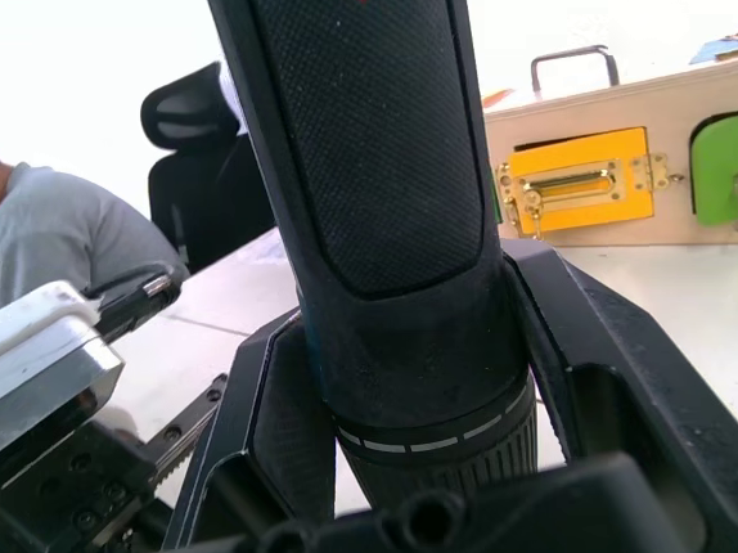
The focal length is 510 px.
sensor-to-point at [246, 70] distance: 0.06m
viewer distance to the point at [475, 387]: 0.08m
the point at [442, 228] camera depth: 0.07m
measured distance the point at [442, 228] to the point at [540, 323]: 0.02m
the point at [540, 323] distance to camera: 0.06m
spatial distance the point at [475, 387] to the point at [224, 506]: 0.04m
lens-to-point at [275, 378] distance: 0.07m
the point at [224, 506] z distance from camera: 0.06m
